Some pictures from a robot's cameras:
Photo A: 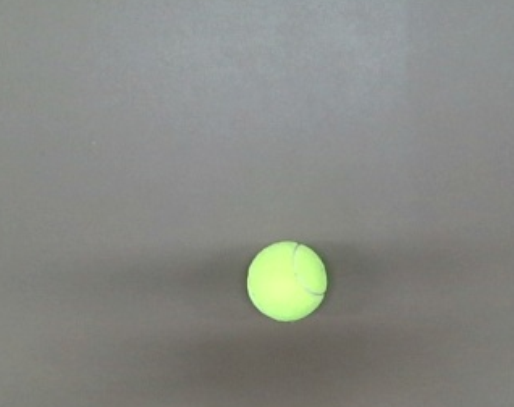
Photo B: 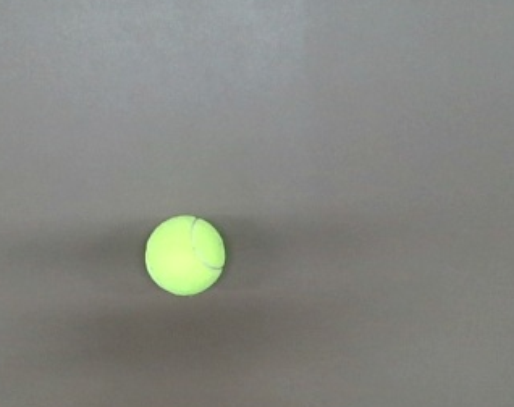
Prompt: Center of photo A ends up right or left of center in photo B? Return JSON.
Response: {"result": "left"}

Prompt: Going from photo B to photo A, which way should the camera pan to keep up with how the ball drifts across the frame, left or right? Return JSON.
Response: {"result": "right"}

